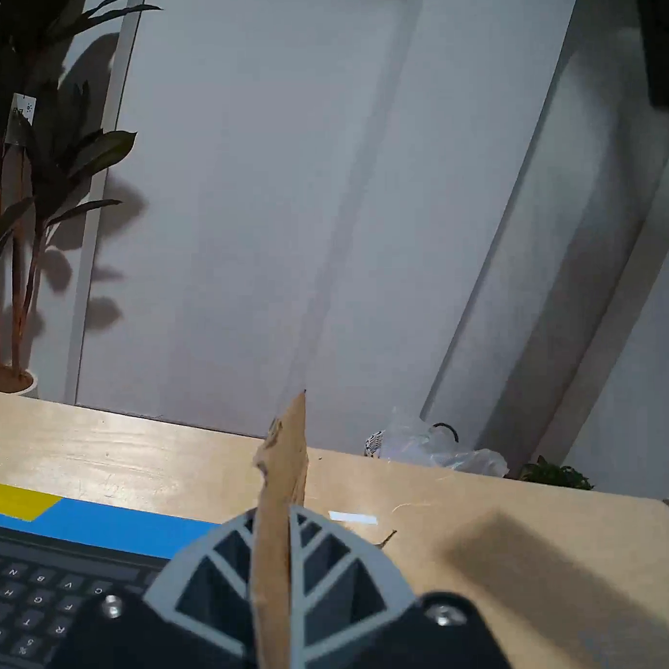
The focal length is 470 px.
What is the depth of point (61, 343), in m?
1.521
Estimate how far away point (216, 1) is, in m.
1.319
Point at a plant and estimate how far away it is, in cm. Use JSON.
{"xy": [542, 468], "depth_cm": 193.9}
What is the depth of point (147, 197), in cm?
154.6
